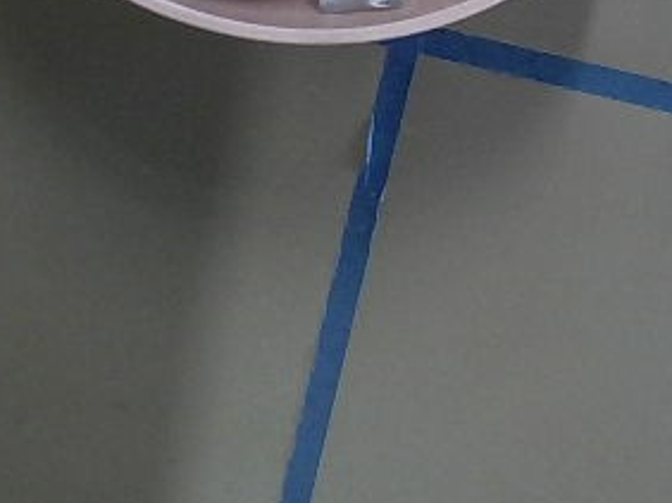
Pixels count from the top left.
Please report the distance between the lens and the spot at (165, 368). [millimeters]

369 millimeters

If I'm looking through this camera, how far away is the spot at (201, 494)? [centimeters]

37.3 centimeters

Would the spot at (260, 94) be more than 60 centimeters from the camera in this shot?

nope

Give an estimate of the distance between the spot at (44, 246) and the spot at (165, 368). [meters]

0.056 meters

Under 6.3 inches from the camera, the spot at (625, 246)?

nope

